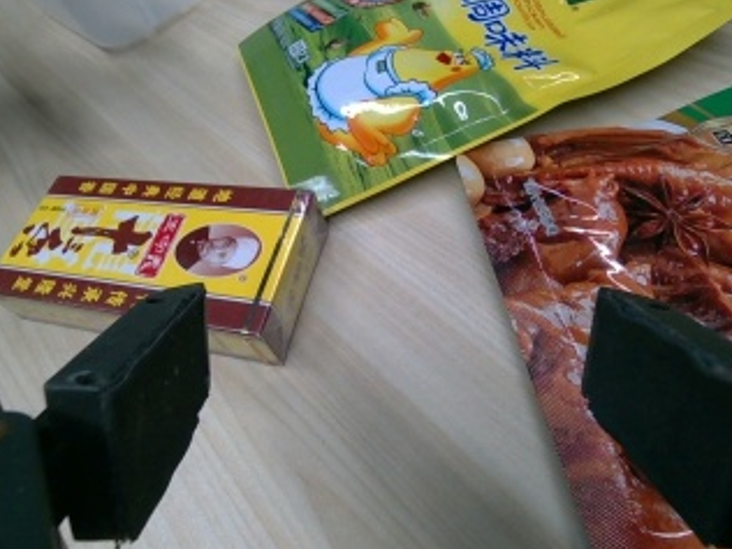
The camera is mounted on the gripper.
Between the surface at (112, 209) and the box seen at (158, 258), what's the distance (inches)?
approx. 1.5 inches

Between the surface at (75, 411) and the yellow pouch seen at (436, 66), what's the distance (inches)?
approx. 7.4 inches

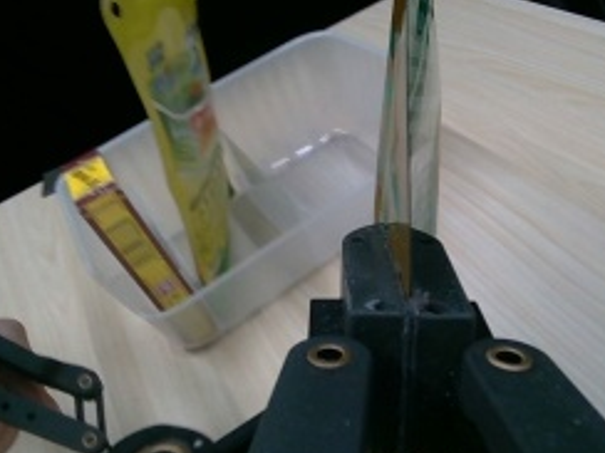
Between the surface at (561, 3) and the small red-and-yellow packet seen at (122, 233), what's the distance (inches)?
approx. 57.4 inches

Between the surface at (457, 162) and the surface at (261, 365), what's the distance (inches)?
approx. 8.3 inches

